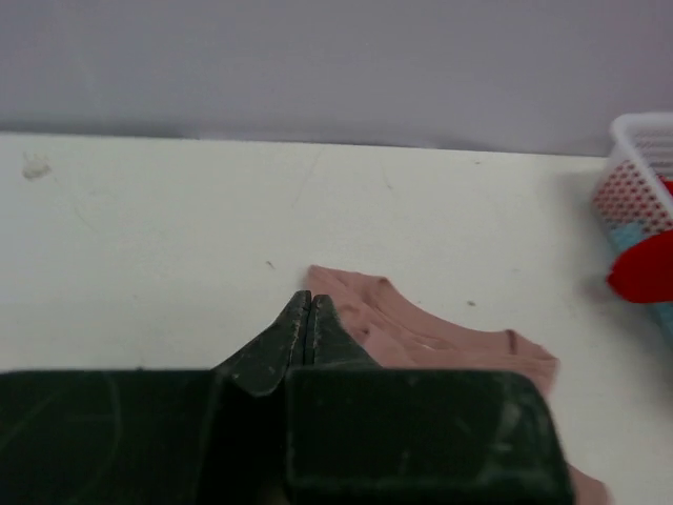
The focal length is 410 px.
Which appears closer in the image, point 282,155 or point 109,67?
point 109,67

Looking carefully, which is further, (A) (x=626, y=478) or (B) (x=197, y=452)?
(A) (x=626, y=478)

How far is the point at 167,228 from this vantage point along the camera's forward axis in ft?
1.341

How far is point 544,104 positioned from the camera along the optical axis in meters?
0.497

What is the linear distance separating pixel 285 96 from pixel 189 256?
8.04 inches

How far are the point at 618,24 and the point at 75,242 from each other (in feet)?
1.901

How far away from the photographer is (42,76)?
0.406m

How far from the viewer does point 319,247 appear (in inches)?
16.71

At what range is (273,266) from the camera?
405mm

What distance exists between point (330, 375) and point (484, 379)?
0.042 feet

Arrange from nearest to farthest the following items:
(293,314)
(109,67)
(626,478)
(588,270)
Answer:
(293,314), (626,478), (109,67), (588,270)

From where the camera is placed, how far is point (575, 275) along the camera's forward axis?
17.97 inches

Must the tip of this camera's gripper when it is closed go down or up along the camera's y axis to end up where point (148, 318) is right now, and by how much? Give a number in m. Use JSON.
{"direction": "down", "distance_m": 0.037}

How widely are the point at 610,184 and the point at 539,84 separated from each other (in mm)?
139

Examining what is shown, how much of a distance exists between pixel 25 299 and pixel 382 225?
342mm

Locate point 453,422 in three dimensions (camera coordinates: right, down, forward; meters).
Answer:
(0.010, 0.013, 0.032)

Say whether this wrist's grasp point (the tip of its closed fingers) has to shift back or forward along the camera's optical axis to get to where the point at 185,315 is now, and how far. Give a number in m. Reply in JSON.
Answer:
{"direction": "forward", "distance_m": 0.216}

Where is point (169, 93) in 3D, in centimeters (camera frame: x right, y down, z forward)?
(-16.9, -17.4, 43.6)

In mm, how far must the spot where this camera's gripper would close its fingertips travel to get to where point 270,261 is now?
263

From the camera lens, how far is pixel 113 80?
416 mm

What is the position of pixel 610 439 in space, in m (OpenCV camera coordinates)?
(0.253, 0.164, 0.366)

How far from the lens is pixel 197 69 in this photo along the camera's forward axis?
0.416 metres

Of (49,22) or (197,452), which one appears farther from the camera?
(49,22)

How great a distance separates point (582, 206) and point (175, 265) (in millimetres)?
486

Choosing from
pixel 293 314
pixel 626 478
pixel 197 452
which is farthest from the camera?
pixel 626 478

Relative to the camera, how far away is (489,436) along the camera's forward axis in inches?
1.23

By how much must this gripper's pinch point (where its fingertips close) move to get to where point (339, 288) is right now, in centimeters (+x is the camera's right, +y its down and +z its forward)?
(1.5, 1.3, 23.1)
